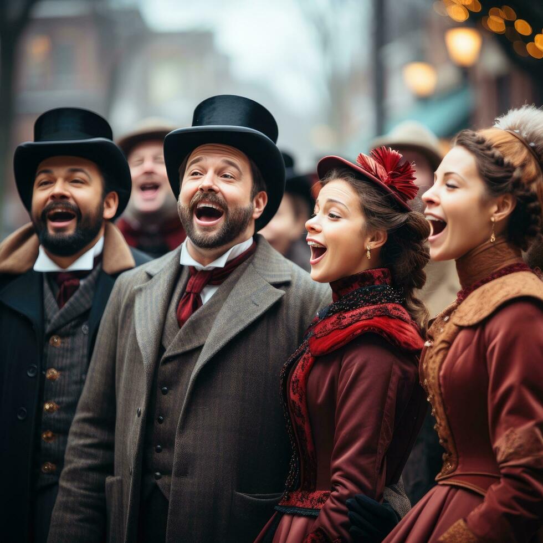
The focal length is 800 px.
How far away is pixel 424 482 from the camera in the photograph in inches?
193

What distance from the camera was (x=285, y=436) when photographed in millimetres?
3662

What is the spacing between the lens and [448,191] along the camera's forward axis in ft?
9.57

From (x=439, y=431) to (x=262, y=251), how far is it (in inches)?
60.8

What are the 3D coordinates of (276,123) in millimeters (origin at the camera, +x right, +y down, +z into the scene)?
(26, -803, 4328)

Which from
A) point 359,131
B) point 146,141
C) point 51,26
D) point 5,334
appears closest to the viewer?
point 5,334

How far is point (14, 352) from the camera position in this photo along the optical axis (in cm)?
436

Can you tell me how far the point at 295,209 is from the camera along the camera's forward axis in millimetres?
6969

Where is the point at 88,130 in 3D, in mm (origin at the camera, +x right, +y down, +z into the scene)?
(-1098, -845, 4773)

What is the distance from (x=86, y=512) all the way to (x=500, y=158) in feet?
8.50

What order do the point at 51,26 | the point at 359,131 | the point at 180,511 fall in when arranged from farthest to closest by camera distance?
the point at 51,26 > the point at 359,131 > the point at 180,511

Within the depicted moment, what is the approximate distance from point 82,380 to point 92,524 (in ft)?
2.55

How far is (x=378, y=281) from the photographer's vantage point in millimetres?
3371

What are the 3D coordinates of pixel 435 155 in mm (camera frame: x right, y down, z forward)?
(1280, -903, 6227)

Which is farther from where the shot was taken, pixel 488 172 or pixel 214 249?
pixel 214 249

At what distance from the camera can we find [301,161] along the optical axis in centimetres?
4897

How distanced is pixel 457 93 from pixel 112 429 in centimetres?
1909

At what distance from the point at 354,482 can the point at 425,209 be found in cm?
106

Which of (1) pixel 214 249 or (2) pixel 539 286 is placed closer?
(2) pixel 539 286

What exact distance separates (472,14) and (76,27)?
42187 millimetres

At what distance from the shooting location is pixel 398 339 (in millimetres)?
3125

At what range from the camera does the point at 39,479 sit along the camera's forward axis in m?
4.24

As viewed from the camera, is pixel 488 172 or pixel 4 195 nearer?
pixel 488 172
